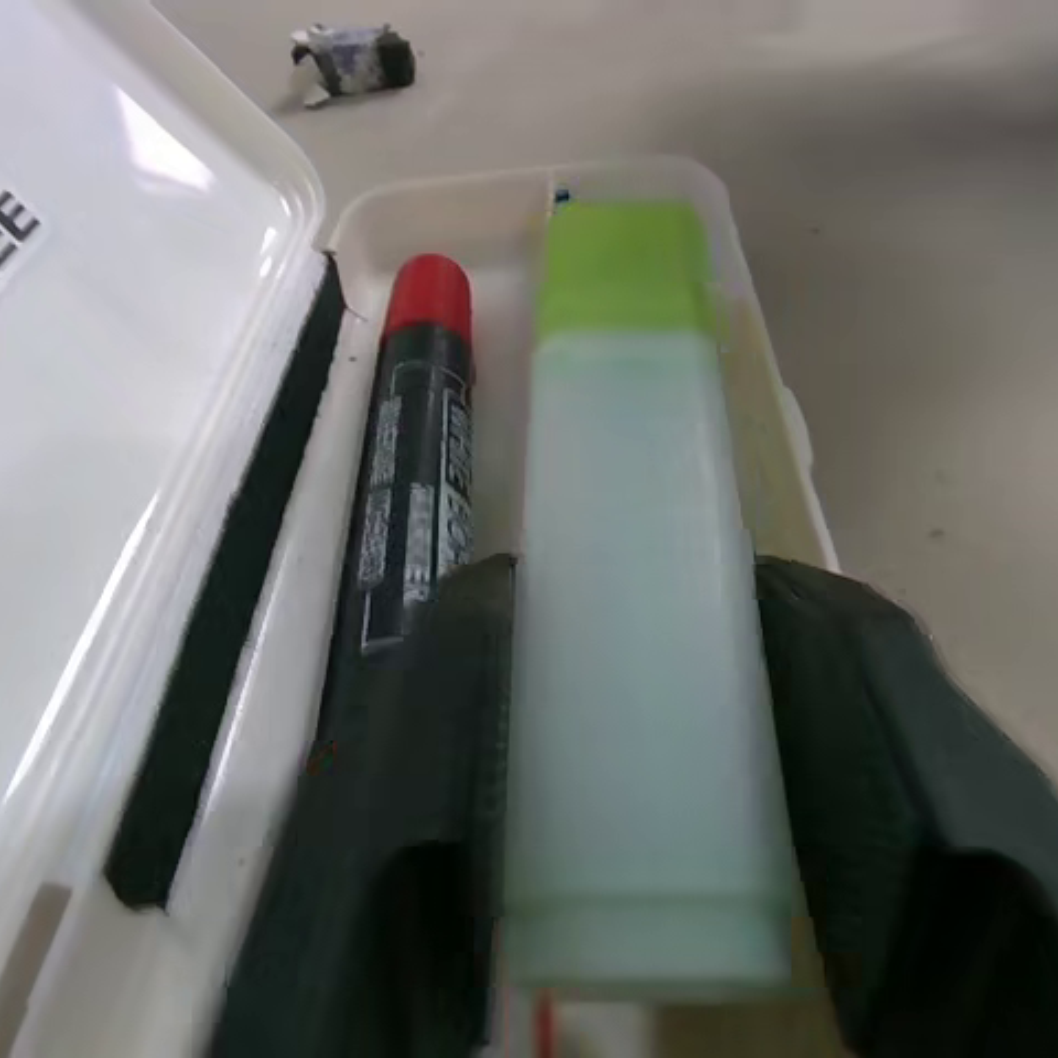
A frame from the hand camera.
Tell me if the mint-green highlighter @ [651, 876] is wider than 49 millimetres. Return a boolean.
False
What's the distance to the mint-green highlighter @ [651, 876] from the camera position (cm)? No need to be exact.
7
